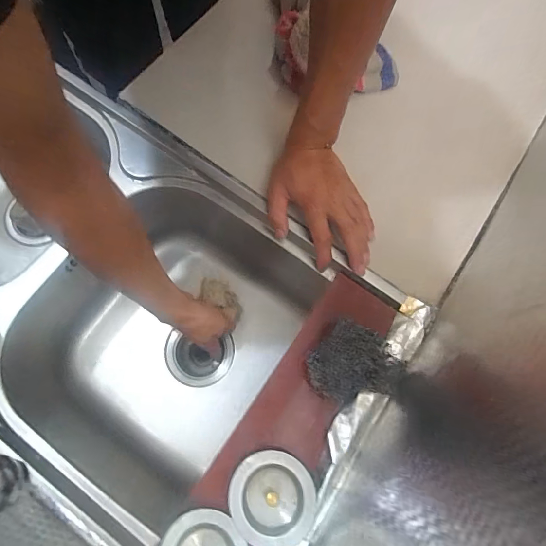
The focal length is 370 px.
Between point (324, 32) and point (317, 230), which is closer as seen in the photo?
point (324, 32)

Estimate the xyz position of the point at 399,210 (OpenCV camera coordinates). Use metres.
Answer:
(0.191, -0.096, 0.575)

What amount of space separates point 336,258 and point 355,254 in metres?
0.02

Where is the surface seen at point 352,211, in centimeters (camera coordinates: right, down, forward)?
(9.4, -7.4, 44.9)

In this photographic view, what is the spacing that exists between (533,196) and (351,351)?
10.60 inches

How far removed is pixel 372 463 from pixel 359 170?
0.43 meters

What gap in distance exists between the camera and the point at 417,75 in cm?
65.2

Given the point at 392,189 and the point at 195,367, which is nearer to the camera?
the point at 392,189

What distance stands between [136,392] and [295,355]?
1.002 ft

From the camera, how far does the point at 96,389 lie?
1.823 ft

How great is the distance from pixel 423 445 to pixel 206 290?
337 mm

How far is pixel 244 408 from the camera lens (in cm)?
60.9

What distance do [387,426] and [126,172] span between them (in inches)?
17.39

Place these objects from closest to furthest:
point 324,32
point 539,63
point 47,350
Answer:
point 324,32 → point 47,350 → point 539,63

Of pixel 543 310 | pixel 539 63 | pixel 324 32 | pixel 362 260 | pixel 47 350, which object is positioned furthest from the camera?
pixel 539 63

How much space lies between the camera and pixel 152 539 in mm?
377

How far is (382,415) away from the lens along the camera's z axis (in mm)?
418

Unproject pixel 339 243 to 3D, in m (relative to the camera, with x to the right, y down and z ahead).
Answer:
(0.080, -0.037, 0.454)

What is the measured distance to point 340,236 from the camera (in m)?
0.45

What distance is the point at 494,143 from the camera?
0.59m

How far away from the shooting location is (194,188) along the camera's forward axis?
48.1 cm

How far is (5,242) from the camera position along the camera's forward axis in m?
0.59

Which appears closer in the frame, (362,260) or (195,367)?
(362,260)
